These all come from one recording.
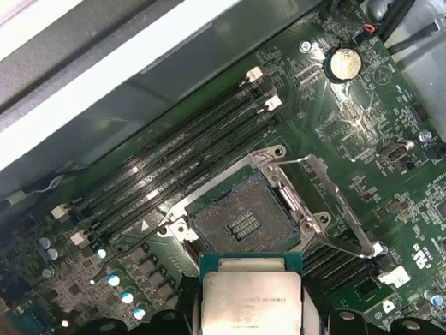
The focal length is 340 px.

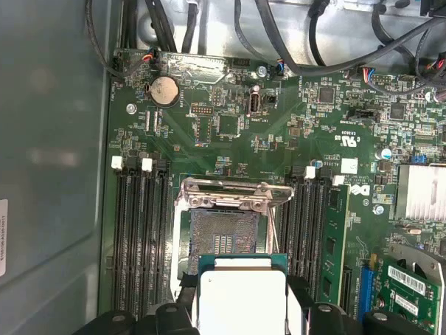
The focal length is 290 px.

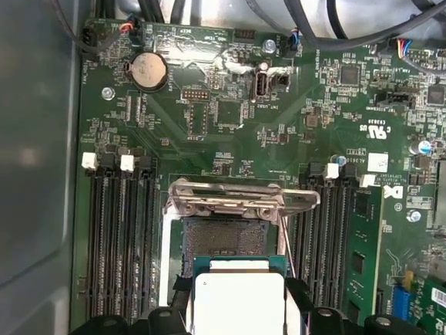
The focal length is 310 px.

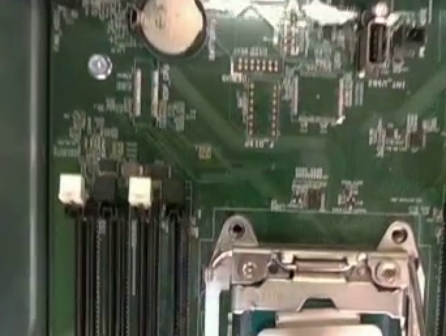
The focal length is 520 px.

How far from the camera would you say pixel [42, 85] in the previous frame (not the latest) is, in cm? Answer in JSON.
{"result_cm": 14.4}
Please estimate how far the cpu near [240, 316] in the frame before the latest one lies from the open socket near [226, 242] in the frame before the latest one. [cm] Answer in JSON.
{"result_cm": 5.0}
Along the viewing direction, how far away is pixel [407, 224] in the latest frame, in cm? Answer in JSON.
{"result_cm": 17.2}
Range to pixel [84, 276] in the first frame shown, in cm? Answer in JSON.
{"result_cm": 23.8}
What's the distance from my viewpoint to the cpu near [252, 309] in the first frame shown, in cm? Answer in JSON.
{"result_cm": 14.8}
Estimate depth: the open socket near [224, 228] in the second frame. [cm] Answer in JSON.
{"result_cm": 22.0}
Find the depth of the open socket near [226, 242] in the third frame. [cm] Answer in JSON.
{"result_cm": 18.6}
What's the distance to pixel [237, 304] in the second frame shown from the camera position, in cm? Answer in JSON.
{"result_cm": 14.4}
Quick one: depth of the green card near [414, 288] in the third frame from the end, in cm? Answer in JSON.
{"result_cm": 17.6}
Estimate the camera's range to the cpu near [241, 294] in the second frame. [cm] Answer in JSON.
{"result_cm": 14.4}
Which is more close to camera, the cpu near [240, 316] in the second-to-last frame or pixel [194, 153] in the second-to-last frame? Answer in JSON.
{"result": "cpu near [240, 316] in the second-to-last frame"}
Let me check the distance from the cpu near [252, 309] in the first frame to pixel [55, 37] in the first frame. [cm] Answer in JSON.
{"result_cm": 12.7}
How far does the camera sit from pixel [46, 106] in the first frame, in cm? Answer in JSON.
{"result_cm": 7.5}
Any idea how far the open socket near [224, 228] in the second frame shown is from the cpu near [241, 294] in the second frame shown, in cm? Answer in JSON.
{"result_cm": 7.9}
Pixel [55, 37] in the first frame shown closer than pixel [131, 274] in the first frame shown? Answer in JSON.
{"result": true}
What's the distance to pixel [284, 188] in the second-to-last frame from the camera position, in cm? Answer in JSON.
{"result_cm": 19.0}
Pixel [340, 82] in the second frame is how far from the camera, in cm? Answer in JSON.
{"result_cm": 22.8}
